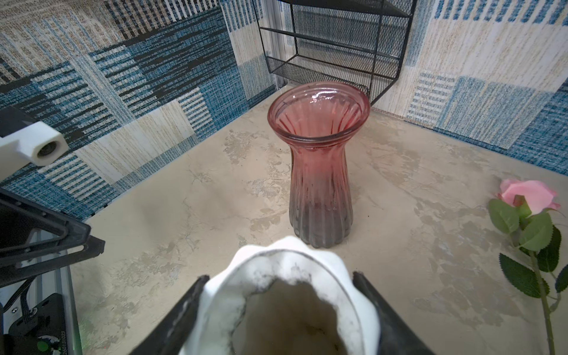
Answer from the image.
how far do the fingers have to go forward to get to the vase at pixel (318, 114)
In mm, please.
168 millimeters
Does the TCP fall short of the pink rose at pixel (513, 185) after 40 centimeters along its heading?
No
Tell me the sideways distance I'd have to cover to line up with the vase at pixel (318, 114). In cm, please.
Right: 4.5 centimeters
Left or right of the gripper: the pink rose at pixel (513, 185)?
Right
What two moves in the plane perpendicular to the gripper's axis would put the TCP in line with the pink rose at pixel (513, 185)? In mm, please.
Right: 354 millimeters, then down: 61 millimeters
